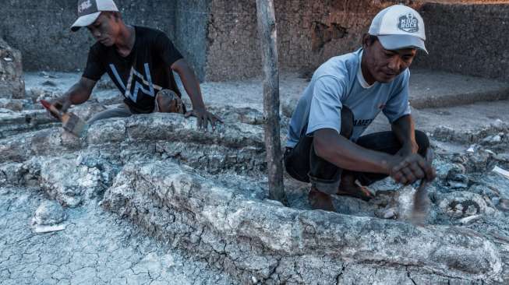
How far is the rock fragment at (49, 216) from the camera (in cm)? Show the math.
Endpoints: (32, 216), (66, 216)
Actual size ≈ 19.0 cm
Size in pixels = 66 - 32 = 34 px
Focal length ≈ 440 px
Depth = focal length · actual size / size in pixels = 440 · 19.0 / 34 = 245.9 cm
